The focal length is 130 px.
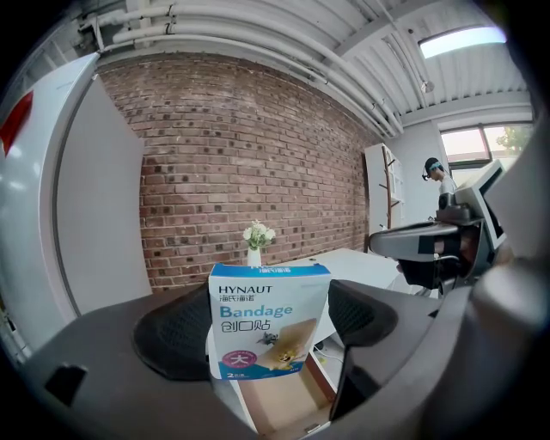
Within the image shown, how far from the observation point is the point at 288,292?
7.5 cm

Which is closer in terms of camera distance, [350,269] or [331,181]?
[350,269]

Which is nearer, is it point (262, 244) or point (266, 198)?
point (262, 244)

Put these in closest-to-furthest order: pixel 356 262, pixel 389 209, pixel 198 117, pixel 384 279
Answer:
1. pixel 384 279
2. pixel 198 117
3. pixel 356 262
4. pixel 389 209

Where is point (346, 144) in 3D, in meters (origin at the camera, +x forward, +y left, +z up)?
(1.288, -0.868, 0.892)

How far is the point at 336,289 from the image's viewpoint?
7.3 cm

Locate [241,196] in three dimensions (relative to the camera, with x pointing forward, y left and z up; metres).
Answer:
(0.782, 0.199, 0.148)

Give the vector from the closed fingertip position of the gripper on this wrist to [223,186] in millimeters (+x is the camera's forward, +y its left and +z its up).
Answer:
(621, 306, 257)

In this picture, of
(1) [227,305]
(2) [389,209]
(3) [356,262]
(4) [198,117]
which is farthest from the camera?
(2) [389,209]

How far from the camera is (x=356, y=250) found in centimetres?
142.3

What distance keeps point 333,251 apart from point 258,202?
83.9 centimetres

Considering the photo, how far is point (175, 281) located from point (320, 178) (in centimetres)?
131.7

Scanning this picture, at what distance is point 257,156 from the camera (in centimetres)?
81.6

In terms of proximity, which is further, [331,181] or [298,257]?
[331,181]

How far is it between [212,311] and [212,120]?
0.98 metres

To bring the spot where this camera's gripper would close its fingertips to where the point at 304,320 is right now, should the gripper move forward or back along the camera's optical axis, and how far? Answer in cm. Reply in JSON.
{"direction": "back", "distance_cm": 3.0}

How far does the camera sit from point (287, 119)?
910 mm

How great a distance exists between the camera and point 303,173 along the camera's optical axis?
1.00 metres

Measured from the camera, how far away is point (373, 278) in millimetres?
600

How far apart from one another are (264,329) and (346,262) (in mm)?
993

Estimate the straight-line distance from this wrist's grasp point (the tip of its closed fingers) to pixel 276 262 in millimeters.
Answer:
842

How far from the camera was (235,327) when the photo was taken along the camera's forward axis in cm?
6.9

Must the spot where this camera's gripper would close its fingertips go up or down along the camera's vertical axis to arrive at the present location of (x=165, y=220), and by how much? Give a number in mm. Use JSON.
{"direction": "up", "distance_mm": 52}

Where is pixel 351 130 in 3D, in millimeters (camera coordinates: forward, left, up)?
(1357, -1025, 1188)

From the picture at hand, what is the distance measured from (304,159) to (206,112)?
31.56 inches

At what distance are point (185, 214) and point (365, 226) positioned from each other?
1.93m

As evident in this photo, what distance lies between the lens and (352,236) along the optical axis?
136.4cm
